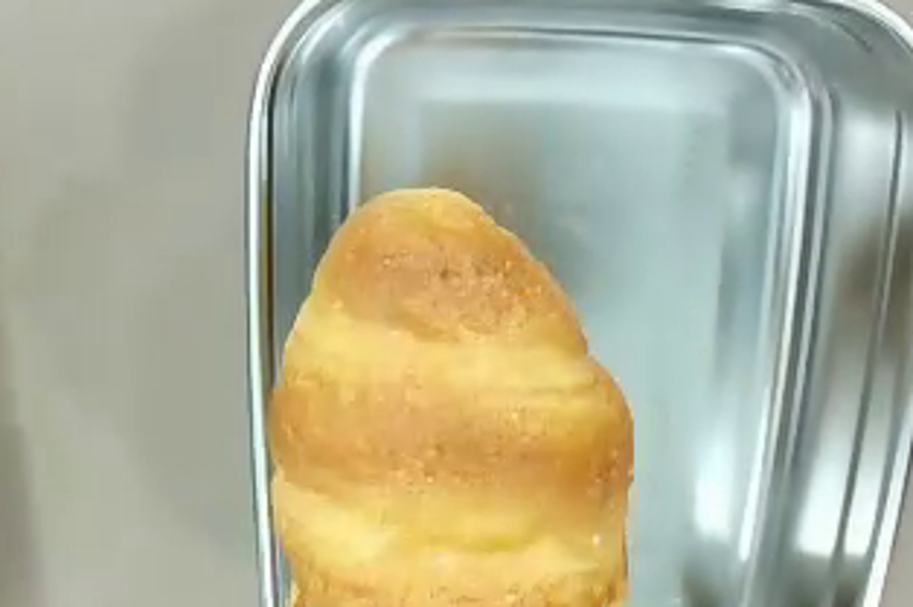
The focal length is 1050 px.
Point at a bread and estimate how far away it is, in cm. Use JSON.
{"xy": [452, 437], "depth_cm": 11.3}
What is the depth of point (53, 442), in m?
0.255
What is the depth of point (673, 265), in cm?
24.1
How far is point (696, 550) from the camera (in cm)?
26.2
